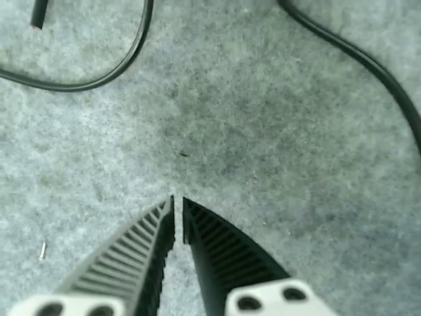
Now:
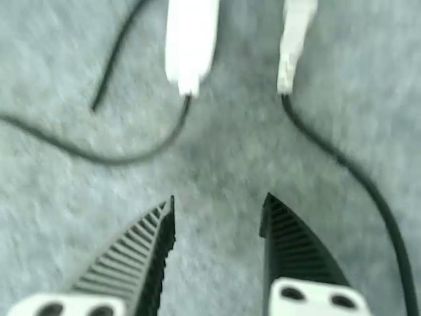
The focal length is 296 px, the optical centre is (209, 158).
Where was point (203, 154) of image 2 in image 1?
[179, 65]
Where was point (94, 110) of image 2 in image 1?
[40, 26]
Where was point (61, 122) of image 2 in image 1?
[4, 47]
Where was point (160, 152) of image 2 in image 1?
[128, 68]
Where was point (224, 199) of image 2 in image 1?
[209, 116]
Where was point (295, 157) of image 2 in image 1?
[287, 55]
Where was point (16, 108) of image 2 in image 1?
out of view
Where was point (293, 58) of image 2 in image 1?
out of view
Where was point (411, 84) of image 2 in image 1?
out of view
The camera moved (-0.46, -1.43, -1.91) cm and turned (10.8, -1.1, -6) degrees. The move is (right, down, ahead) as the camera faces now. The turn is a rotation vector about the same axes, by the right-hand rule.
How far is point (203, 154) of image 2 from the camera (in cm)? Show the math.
Match in image 1: (179, 65)
Lens distortion: small
Corrected for the turn = (179, 65) rotated by (-10.8, 1.1, 6) degrees = (192, 121)
Shift in y = 121 - 154 = -33 px
Pixels from centre = 121 - 158 = -37 px
Depth = (focal length * move down - pixels from centre * move ahead) / shift = (296 * (-1.43) - (-37) * (-1.91)) / (-33) = (-423.28 - 70.67) / (-33) = -493.95 / (-33) = 15.0 cm
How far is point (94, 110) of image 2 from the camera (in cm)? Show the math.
Match in image 1: (40, 26)
Lens distortion: small
Corrected for the turn = (40, 26) rotated by (-10.8, 1.1, 6) degrees = (69, 74)
Shift in y = 74 - 110 = -36 px
Pixels from centre = 74 - 158 = -84 px
Depth = (focal length * move down - pixels from centre * move ahead) / shift = (296 * (-1.43) - (-84) * (-1.91)) / (-36) = (-423.28 - 160.44) / (-36) = -583.72 / (-36) = 16.2 cm
